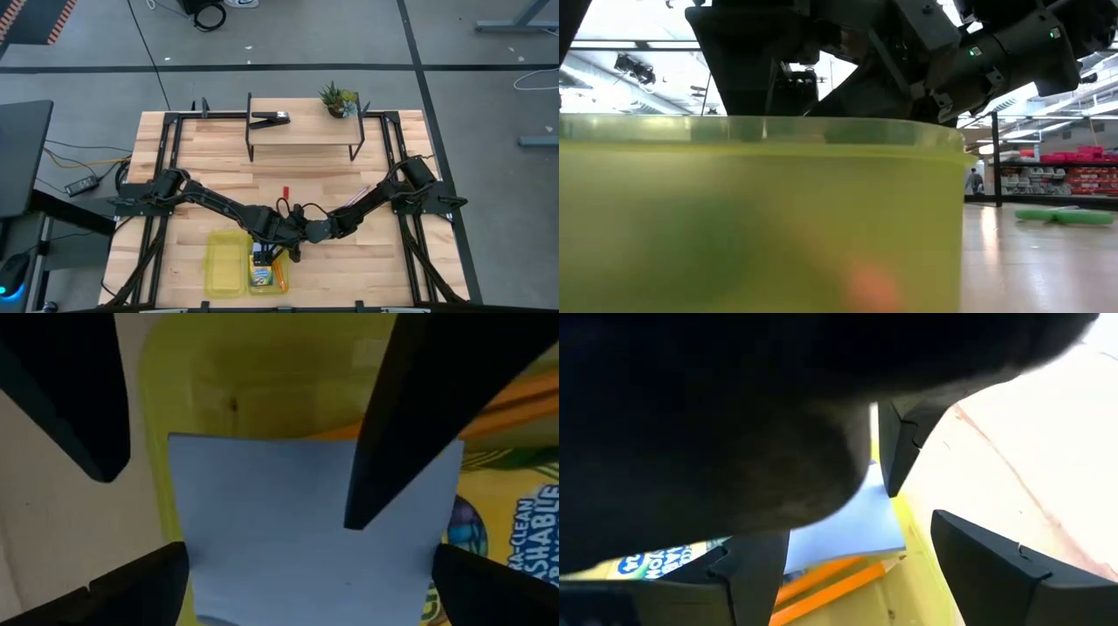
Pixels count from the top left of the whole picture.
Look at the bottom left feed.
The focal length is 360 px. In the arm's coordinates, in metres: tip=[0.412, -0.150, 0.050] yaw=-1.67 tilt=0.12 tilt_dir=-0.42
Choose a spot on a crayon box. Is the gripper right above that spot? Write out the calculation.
Crayon box: pixel (546, 546)
Where the gripper would land: (318, 562)
Gap right in the image ≈ 0.099 m
Gap up in the image ≈ -0.008 m, after correcting for the viewing angle (in raw pixels, the point is above the landing spot)
Image right, in the arm's axes = (cos(yaw), sin(yaw)) = (cos(-1.67), sin(-1.67)) = (-0.099, -0.995)
Image up, in the arm's axes = (-sin(yaw), cos(yaw)) = (0.995, -0.099)
Move = gap right * image right + gap up * image up = 0.099 * (-0.099, -0.995) + (-0.008) * (0.995, -0.099) = (-0.018, -0.098) m
Target = tip + move = (0.412, -0.150) + (-0.018, -0.098) = (0.394, -0.248) m
Length of the move = sqrt((-0.018)^2 + (-0.098)^2) = 0.100 m
Lined up (within 0.02 m)? 0.100 >= 0.02, so no
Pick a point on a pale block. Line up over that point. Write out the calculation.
Pale block: pixel (305, 558)
Where the gripper would land: (318, 562)
Gap right in the image ≈ -0.004 m
Gap up in the image ≈ 0.003 m
Image right, in the arm's axes = (cos(yaw), sin(yaw)) = (cos(-1.67), sin(-1.67)) = (-0.099, -0.995)
Image up, in the arm's axes = (-sin(yaw), cos(yaw)) = (0.995, -0.099)
Move = gap right * image right + gap up * image up = -0.004 * (-0.099, -0.995) + 0.003 * (0.995, -0.099) = (0.003, 0.004) m
Target = tip + move = (0.412, -0.150) + (0.003, 0.004) = (0.415, -0.146) m
Length of the move = sqrt(0.003^2 + 0.004^2) = 0.005 m
Lined up before the move (within 0.02 m)? 0.005 < 0.02, so yes
